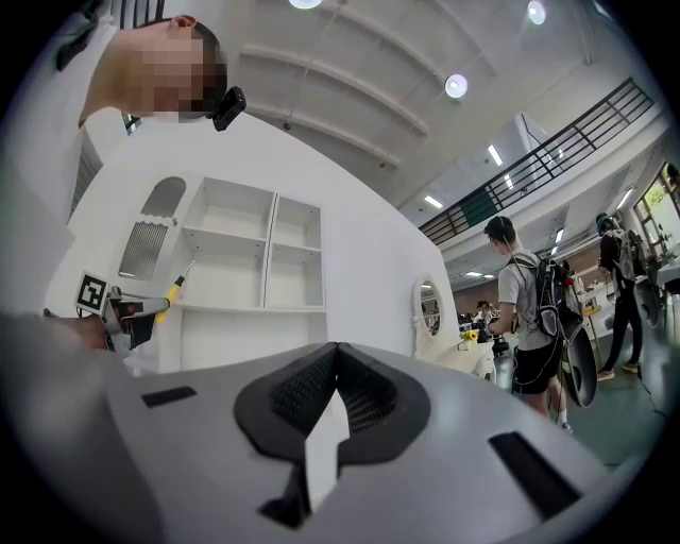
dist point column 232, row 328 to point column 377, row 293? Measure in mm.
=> Straight line: 1006mm.
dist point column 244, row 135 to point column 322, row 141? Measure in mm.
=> Straight line: 3674mm.
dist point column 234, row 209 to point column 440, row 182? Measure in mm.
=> Straight line: 5387mm.
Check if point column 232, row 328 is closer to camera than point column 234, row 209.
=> Yes
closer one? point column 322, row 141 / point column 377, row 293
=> It looks like point column 377, row 293 is nearer.
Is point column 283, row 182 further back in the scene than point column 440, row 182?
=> No
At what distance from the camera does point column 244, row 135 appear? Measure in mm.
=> Around 1121mm.
